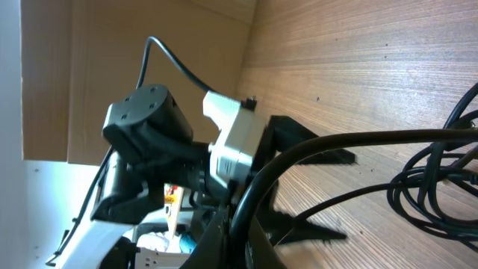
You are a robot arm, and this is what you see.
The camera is 38.1 cm above the tabletop.
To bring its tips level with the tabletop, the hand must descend 33.9 cm.
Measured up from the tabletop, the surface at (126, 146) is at 38.3 cm.
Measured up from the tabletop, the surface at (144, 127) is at 37.0 cm.
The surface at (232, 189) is 29.3 cm above the tabletop.
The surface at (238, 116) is 31.3 cm above the tabletop.
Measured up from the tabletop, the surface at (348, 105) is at 0.0 cm.
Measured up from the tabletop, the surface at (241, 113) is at 31.0 cm.
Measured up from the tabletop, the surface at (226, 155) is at 31.9 cm.
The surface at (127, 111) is 38.6 cm above the tabletop.
